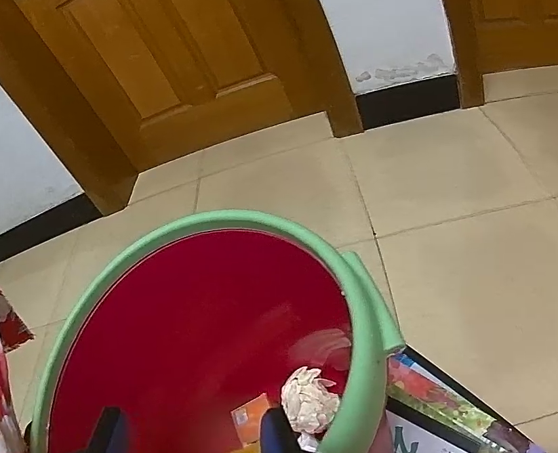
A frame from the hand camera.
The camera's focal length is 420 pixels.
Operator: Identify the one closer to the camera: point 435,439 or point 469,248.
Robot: Point 435,439.
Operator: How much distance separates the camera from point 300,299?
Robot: 12.8 inches.
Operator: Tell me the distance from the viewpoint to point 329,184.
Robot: 46.7 inches.
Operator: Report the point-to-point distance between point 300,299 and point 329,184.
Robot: 35.0 inches.
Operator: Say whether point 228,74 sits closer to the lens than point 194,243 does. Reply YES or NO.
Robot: NO.
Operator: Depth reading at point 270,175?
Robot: 51.8 inches.
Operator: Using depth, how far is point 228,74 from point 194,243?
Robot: 48.2 inches.
